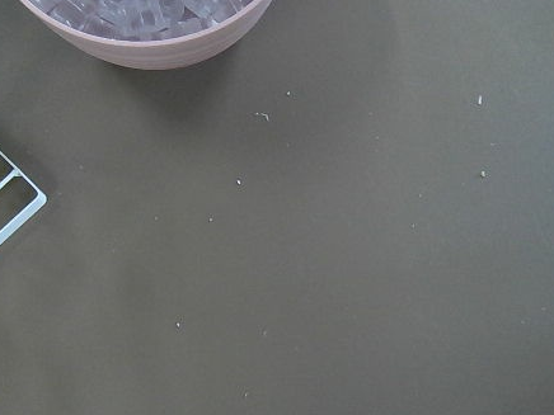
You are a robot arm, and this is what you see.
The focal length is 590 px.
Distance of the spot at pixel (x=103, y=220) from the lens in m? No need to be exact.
0.42 meters
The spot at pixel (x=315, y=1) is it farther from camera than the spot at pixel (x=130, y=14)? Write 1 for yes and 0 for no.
1
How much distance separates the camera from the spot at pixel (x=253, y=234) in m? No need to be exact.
0.42 meters
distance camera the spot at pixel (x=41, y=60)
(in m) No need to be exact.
0.45 meters
